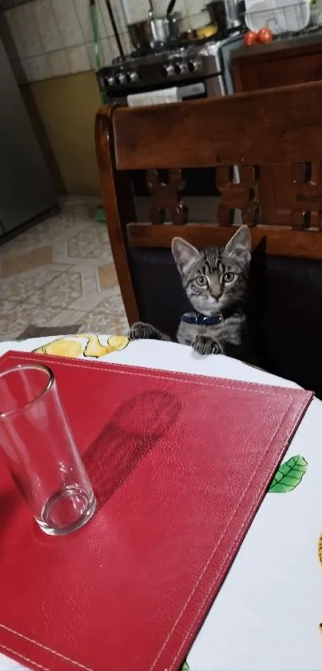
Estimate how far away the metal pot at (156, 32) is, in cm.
258.6
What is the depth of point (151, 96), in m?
2.389
